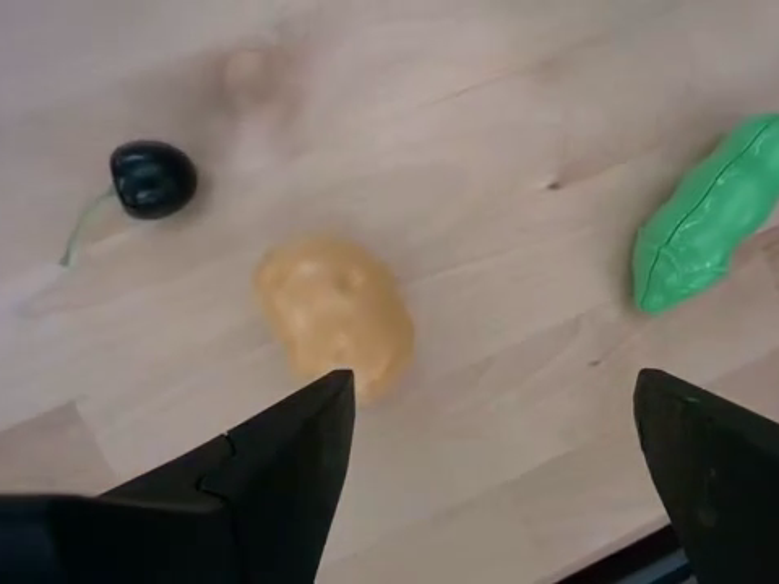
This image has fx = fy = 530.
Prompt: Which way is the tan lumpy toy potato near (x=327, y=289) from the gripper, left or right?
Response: Left

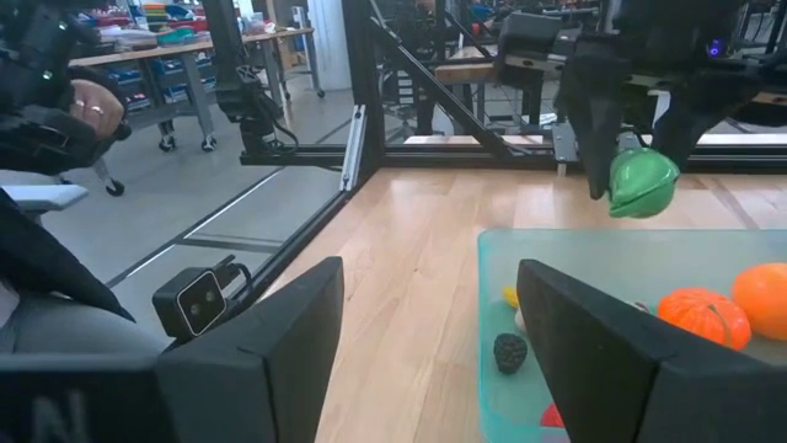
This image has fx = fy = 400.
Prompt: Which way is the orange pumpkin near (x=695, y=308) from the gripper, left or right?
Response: Right

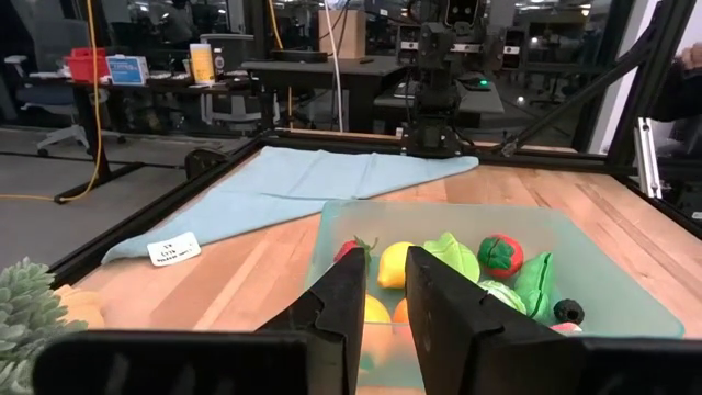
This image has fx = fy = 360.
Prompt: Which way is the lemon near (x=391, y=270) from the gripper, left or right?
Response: Right

